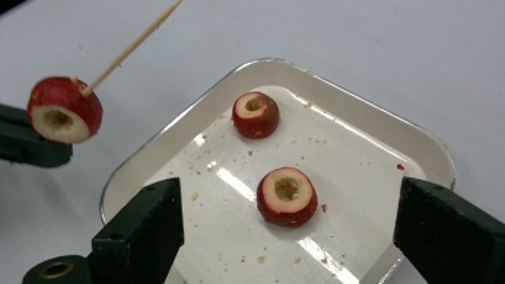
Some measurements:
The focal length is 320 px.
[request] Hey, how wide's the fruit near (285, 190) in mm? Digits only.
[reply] 28
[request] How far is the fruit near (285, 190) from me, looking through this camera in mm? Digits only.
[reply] 162
